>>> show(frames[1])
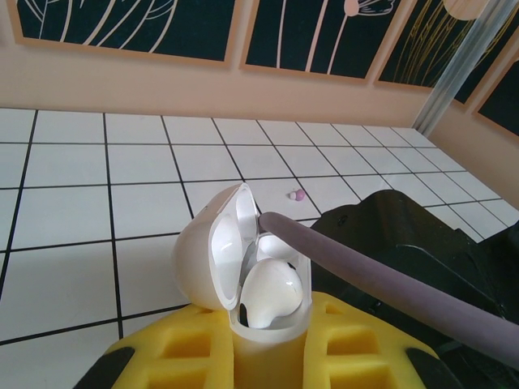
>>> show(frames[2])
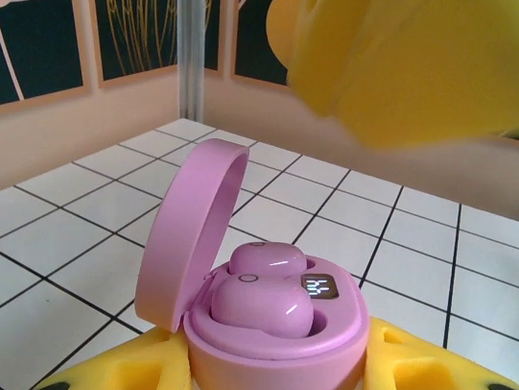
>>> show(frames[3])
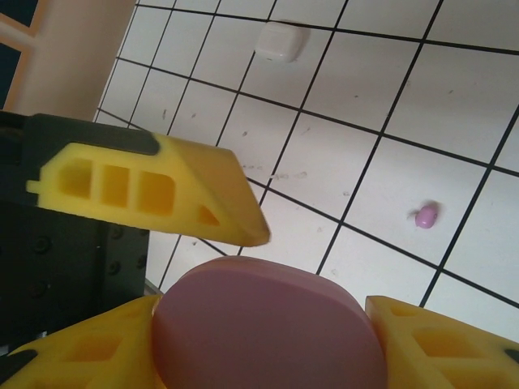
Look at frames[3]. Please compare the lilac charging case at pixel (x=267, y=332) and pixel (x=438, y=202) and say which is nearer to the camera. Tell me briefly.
I'd say the lilac charging case at pixel (x=267, y=332).

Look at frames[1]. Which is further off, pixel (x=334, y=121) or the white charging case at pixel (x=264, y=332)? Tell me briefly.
Pixel (x=334, y=121) is further away.

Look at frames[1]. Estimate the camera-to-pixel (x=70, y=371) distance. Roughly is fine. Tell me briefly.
263mm.

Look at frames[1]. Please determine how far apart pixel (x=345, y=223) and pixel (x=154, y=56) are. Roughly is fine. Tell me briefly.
515mm or so.

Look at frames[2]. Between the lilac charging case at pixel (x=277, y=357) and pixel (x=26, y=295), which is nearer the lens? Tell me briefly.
The nearer one is the lilac charging case at pixel (x=277, y=357).

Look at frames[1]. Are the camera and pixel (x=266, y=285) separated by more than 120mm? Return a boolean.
False

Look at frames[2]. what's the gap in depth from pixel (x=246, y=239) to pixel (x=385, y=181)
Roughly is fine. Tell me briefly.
It's 196mm deeper.

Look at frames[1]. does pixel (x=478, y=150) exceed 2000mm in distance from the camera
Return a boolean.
False

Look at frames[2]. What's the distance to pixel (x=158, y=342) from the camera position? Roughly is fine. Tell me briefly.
Roughly 74mm.

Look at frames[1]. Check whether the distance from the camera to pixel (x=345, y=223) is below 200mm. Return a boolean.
True

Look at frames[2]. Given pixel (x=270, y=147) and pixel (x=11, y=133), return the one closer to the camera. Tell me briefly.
Pixel (x=11, y=133) is closer.

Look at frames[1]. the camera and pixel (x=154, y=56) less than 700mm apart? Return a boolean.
True

